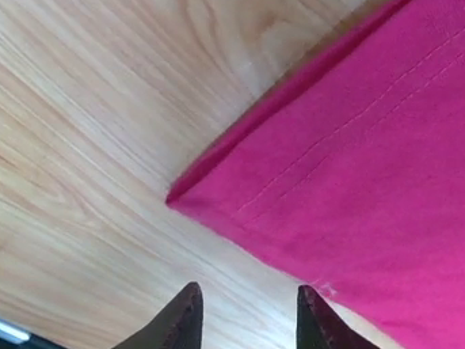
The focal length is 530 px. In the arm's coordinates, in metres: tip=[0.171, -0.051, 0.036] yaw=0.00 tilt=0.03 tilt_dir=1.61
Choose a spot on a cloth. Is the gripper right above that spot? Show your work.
Cloth: pixel (464, 170)
Where the gripper would land: (248, 224)
Gap right in the image ≈ 0.062 m
Gap up in the image ≈ 0.023 m
Image right, in the arm's axes = (cos(yaw), sin(yaw)) = (cos(0.00), sin(0.00)) = (1.000, 0.000)
Image up, in the arm's axes = (-sin(yaw), cos(yaw)) = (0.000, 1.000)
Move = gap right * image right + gap up * image up = 0.062 * (1.000, 0.000) + 0.023 * (0.000, 1.000) = (0.062, 0.023) m
Goal = tip + move = (0.171, -0.051) + (0.062, 0.023) = (0.233, -0.028) m
Distance to move = sqrt(0.062^2 + 0.023^2) = 0.066 m
Lined up (within 0.02 m)? 0.066 >= 0.02, so no
